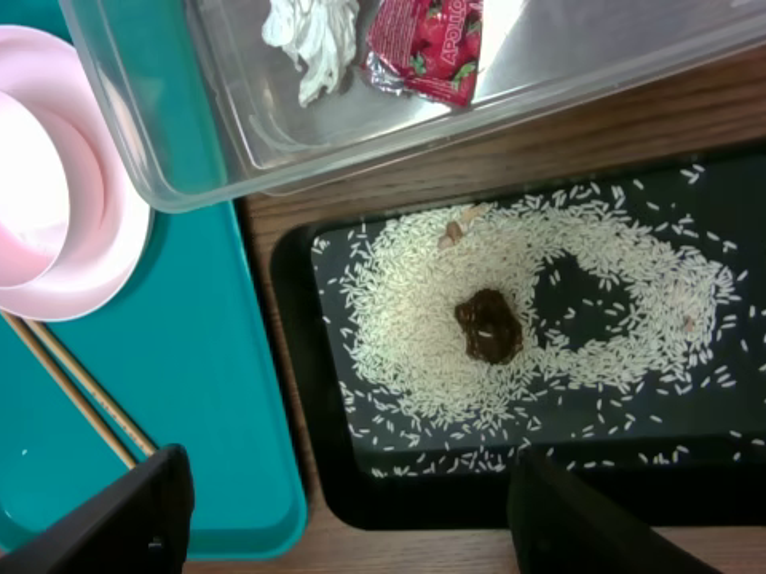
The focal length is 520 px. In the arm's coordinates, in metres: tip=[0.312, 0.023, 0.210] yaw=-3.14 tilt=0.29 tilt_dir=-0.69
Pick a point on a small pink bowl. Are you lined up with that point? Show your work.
Small pink bowl: at (3, 182)
Where the gripper would land: (432, 258)
Error right in the image ≈ -0.292 m
Error up in the image ≈ 0.038 m
Image right, in the arm's axes = (cos(yaw), sin(yaw)) = (cos(-3.14), sin(-3.14)) = (-1.000, -0.002)
Image up, in the arm's axes = (-sin(yaw), cos(yaw)) = (0.002, -1.000)
Move = error right * image right + error up * image up = -0.292 * (-1.000, -0.002) + 0.038 * (0.002, -1.000) = (0.292, -0.037) m
New position = tip + move = (0.312, 0.023) + (0.292, -0.037) = (0.604, -0.014) m
Length of the move = sqrt(0.292^2 + (-0.037)^2) = 0.294 m
Lined up (within 0.02 m)? 0.294 >= 0.02, so no
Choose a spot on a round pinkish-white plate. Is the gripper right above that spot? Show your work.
Round pinkish-white plate: at (13, 58)
Where the gripper would land: (432, 258)
Error right in the image ≈ -0.266 m
Error up in the image ≈ 0.116 m
Image right, in the arm's axes = (cos(yaw), sin(yaw)) = (cos(-3.14), sin(-3.14)) = (-1.000, -0.002)
Image up, in the arm's axes = (-sin(yaw), cos(yaw)) = (0.002, -1.000)
Move = error right * image right + error up * image up = -0.266 * (-1.000, -0.002) + 0.116 * (0.002, -1.000) = (0.266, -0.115) m
New position = tip + move = (0.312, 0.023) + (0.266, -0.115) = (0.578, -0.092) m
Length of the move = sqrt(0.266^2 + (-0.115)^2) = 0.290 m
Lined up (within 0.02 m)? 0.290 >= 0.02, so no
